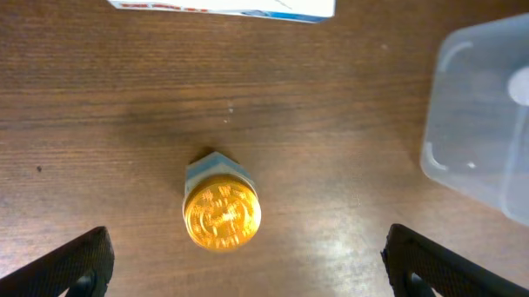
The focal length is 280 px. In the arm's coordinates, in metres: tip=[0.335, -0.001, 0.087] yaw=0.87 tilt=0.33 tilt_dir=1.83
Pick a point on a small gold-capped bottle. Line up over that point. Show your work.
Small gold-capped bottle: pixel (222, 214)
Where the gripper would land: (231, 190)
Offset right in the picture ≈ -0.005 m
Offset up in the picture ≈ -0.012 m
Picture right, in the arm's axes = (cos(yaw), sin(yaw)) = (cos(0.87), sin(0.87)) = (0.645, 0.764)
Picture up, in the arm's axes = (-sin(yaw), cos(yaw)) = (-0.764, 0.645)
Move = offset right × picture right + offset up × picture up = -0.005 × (0.645, 0.764) + (-0.012) × (-0.764, 0.645) = (0.006, -0.012) m
Target = tip + move = (0.335, -0.001) + (0.006, -0.012) = (0.341, -0.013) m
Distance to move = √(0.006² + (-0.012)²) = 0.013 m
Lined up already (within 0.02 m)? 0.013 < 0.02, so yes
